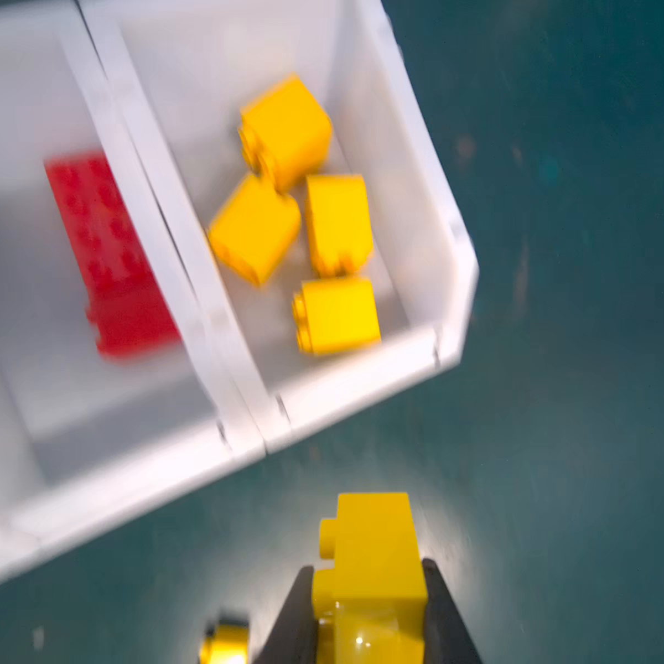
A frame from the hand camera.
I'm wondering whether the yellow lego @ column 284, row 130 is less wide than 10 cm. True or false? True
